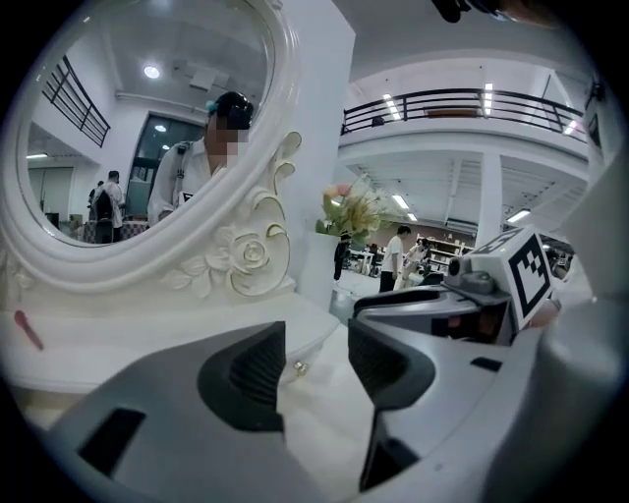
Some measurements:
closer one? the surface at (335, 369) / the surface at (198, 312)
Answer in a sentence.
Comparing how far the surface at (335, 369) and the surface at (198, 312) are from the camera, the nearer is the surface at (198, 312).
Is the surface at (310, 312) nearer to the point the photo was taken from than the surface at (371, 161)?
yes
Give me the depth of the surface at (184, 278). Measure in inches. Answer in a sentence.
From the viewpoint of this photo, the surface at (184, 278) is 6.7 in away.
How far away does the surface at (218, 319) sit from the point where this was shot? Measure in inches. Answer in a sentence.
In camera coordinates, the surface at (218, 319) has a depth of 7.6 in.
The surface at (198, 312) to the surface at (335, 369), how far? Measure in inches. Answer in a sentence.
As the crow flies, the surface at (198, 312) to the surface at (335, 369) is 10.3 in.
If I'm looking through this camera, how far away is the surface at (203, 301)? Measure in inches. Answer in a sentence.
The surface at (203, 301) has a depth from the camera of 7.7 in.
